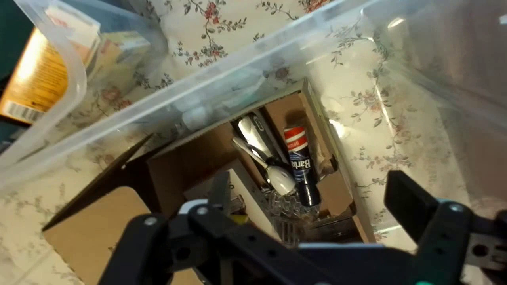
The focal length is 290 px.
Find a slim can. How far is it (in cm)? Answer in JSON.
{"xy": [298, 158], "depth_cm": 42.8}
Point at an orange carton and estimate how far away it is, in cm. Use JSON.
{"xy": [35, 79], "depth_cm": 30.8}
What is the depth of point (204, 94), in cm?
47.1
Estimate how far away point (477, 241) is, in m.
0.11
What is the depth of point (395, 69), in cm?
41.4
